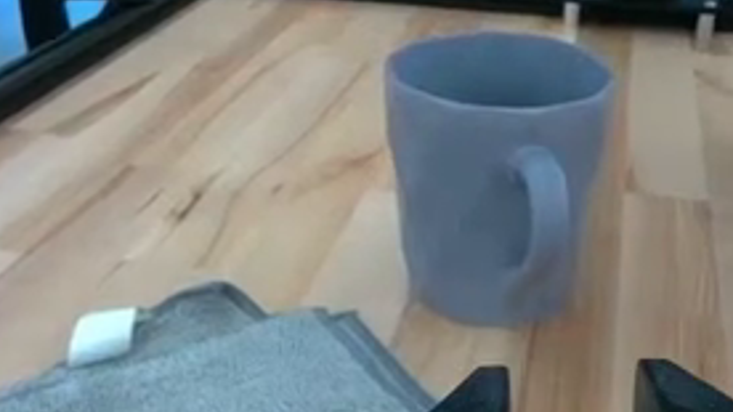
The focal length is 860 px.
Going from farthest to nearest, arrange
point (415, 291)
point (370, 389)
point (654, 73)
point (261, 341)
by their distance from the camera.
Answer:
1. point (654, 73)
2. point (415, 291)
3. point (261, 341)
4. point (370, 389)

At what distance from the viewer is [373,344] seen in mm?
337

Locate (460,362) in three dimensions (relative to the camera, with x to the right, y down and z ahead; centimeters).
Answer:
(3.7, 6.1, 32.9)

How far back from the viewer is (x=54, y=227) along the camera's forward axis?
43.1 centimetres

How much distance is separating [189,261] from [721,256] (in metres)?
0.246

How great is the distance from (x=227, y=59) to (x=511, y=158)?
368 mm

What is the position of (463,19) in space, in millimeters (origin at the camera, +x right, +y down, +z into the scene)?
(81, -151, 707)

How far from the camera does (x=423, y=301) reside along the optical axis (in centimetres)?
36.5

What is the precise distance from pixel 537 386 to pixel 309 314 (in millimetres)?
95

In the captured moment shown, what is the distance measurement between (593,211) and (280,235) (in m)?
0.156

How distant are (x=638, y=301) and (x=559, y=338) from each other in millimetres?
46

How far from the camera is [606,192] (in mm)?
446

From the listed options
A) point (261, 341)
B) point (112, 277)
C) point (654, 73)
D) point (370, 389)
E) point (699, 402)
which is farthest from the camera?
point (654, 73)

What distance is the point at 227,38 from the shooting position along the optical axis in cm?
66.8

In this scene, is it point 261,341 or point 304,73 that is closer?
point 261,341

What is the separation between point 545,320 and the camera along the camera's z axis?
351 mm

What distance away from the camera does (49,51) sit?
59.9 centimetres

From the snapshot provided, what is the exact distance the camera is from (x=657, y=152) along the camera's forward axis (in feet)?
1.595

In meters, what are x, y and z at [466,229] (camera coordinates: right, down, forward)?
(0.038, 0.009, 0.323)

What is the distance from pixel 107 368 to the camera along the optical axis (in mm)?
318

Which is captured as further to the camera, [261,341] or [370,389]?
[261,341]

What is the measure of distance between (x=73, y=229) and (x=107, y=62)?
23.2 cm

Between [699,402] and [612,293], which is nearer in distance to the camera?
[699,402]
